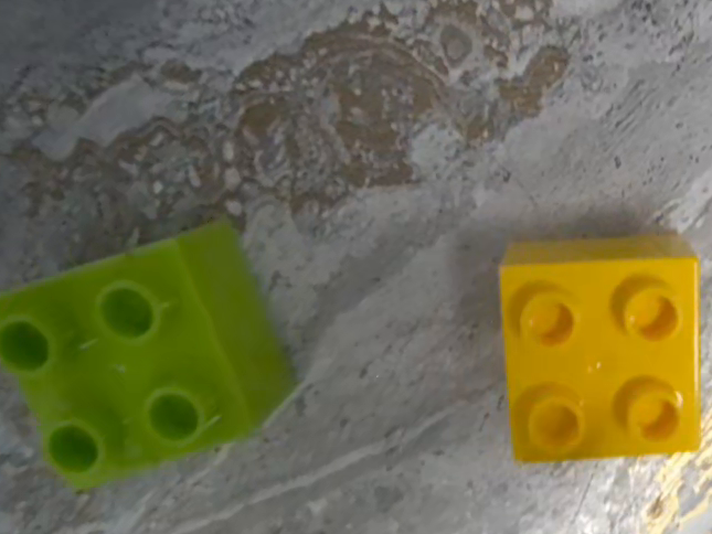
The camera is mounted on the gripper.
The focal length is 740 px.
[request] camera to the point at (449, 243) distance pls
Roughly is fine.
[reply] about 13 cm
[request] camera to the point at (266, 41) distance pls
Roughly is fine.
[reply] about 14 cm
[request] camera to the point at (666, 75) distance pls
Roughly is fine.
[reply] about 12 cm
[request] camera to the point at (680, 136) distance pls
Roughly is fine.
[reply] about 12 cm
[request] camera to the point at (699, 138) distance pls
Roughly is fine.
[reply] about 12 cm
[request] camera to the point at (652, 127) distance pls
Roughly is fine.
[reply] about 12 cm
